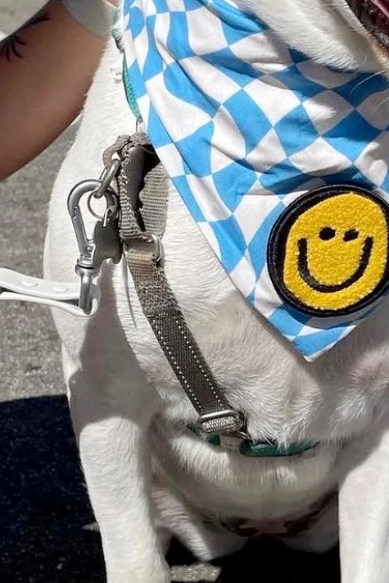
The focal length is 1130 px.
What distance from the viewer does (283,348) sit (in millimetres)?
1734

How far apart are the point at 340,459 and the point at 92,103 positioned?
721 mm

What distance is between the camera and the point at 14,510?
8.46ft

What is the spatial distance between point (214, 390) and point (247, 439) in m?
0.13

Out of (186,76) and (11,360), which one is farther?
(11,360)

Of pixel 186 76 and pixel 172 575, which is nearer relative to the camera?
pixel 186 76

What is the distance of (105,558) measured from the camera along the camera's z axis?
2.09 meters

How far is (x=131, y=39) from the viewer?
69.7 inches

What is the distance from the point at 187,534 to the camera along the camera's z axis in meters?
2.27

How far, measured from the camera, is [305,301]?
1666mm

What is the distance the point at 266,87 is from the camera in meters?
1.68

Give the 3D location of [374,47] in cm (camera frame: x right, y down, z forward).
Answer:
(26, -35, 157)

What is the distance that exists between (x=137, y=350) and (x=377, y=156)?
47 cm

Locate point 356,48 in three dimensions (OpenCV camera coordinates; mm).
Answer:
(235, -352, 1606)

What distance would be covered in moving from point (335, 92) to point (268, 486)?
68 cm

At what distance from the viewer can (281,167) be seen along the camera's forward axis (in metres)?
1.71

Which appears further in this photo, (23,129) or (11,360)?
(11,360)

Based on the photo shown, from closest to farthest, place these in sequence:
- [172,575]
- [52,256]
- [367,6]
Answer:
[367,6], [52,256], [172,575]

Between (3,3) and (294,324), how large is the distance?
24.3 feet

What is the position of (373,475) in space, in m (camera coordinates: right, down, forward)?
(0.29, 0.29, 1.82)

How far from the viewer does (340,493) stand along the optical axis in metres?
1.89

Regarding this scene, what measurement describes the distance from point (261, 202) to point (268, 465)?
457 mm

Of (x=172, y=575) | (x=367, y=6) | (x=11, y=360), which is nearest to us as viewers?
(x=367, y=6)
